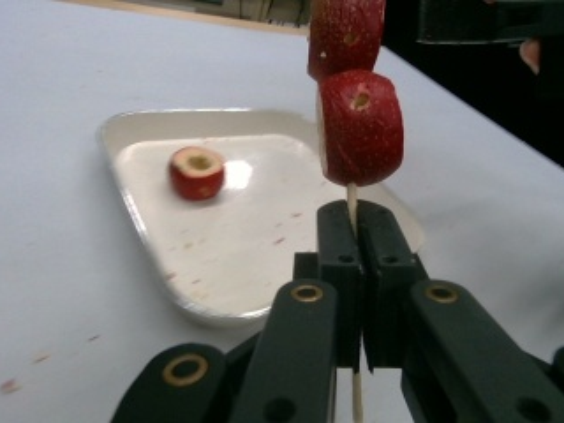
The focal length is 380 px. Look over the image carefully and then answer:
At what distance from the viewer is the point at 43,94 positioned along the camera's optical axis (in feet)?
0.82

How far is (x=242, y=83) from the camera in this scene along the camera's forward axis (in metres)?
0.35

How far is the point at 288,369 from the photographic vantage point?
0.172 feet

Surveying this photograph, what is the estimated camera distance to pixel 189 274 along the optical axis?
17.3 centimetres

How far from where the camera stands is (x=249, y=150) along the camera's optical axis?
0.26m

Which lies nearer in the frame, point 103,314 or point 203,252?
point 103,314

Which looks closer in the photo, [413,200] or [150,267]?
[150,267]

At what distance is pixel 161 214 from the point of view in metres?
0.20

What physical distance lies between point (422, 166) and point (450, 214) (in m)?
0.06

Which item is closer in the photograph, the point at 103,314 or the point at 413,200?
the point at 103,314

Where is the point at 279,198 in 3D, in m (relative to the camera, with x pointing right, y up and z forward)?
(-0.001, 0.008, 0.230)

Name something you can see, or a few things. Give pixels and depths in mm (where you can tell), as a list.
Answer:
- thin wooden skewer (349, 200)
- loose red strawberry slice (198, 173): 198 mm

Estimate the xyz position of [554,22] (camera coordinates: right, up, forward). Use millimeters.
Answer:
(128, 89, 169)

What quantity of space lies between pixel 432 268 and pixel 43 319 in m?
0.19

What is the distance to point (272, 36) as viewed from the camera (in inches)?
18.96

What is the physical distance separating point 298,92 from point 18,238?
268 mm

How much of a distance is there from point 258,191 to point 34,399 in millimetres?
142

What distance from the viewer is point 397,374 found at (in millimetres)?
164
